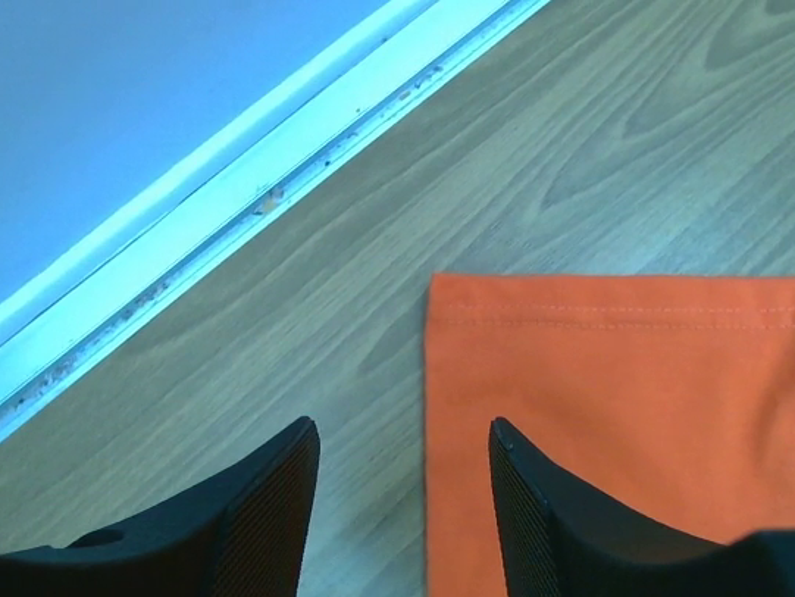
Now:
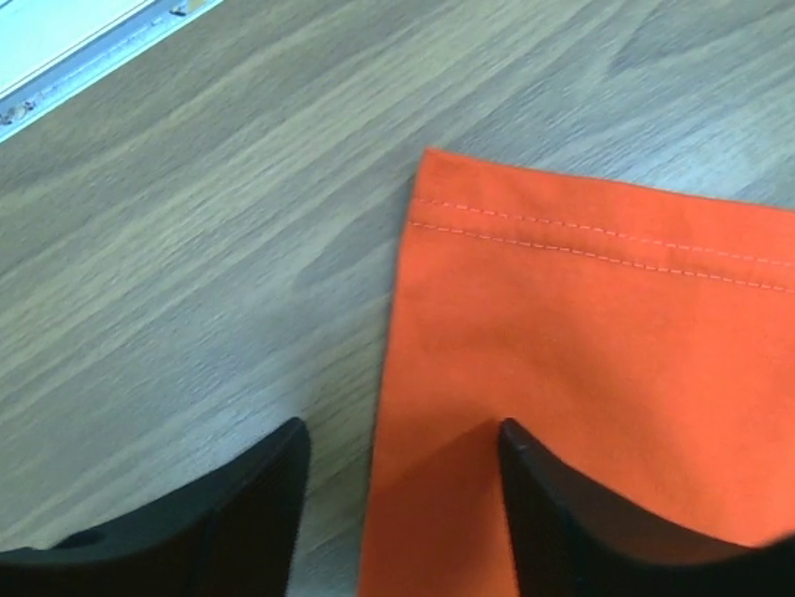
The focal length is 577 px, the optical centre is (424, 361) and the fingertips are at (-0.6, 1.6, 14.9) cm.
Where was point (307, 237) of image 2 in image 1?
[362, 341]
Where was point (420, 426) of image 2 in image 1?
[455, 457]
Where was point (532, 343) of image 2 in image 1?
[522, 388]
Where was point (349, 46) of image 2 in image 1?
[373, 219]
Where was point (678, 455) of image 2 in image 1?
[638, 451]
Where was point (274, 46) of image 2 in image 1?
[327, 226]
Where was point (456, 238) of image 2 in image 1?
[460, 326]
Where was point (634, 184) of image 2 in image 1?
[571, 274]
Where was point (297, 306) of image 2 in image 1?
[360, 387]
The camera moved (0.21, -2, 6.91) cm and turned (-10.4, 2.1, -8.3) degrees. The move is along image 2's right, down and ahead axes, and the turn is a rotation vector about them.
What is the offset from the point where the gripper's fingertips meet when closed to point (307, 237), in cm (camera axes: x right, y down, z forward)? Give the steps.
Same point in image 1: (362, 341)
Lens distortion: small
Without the rotation = (362, 341) rotated by (10.4, -2.1, 8.3) degrees = (350, 224)
Parallax in x = 350 - 307 = 43 px
Pixels from centre = 350 - 424 = -74 px
Depth = (focal length · move right - pixels from centre · move ahead) / parallax = (577 · 0.21 - (-74) · 6.91) / 43 = (121.17 - (-511.34)) / 43 = 632.51 / 43 = 14.7 cm
Right of the camera = (x - centre x) · depth / focal length = (307 - 424) · 14.7 / 577 = -3.0 cm
Down from the camera = (y - centre y) · depth / focal length = (237 - 361) · 14.7 / 577 = -3.2 cm
From the fingertips = (right, down, depth) - fingertips = (-3.0, -3.2, 14.7) - (-0.6, 1.6, 14.9) = (-2.4, -4.8, -0.2) cm
Would the fingertips close on that exact spot? no
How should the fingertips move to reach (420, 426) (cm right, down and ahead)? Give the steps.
Same point in image 1: (455, 457)
Lens distortion: small
Without the rotation = (455, 457) rotated by (10.4, -2.1, 8.3) degrees = (427, 354)
Parallax in y = 354 - 426 = -72 px
Pixels from centre = 354 - 361 = -7 px
Depth = (focal length · move down - pixels from centre · move ahead) / parallax = (577 · (-2) - (-7) · 6.91) / (-72) = (-1154 - (-48.37)) / (-72) = -1105.63 / (-72) = 15.4 cm
Right of the camera = (x - centre x) · depth / focal length = (420 - 424) · 15.4 / 577 = -0.1 cm
Down from the camera = (y - centre y) · depth / focal length = (426 - 361) · 15.4 / 577 = 1.7 cm
From the fingertips = (right, down, depth) - fingertips = (-0.1, 1.7, 15.4) - (-0.6, 1.6, 14.9) = (0.5, 0.1, 0.5) cm
Would the fingertips close on that exact spot? yes
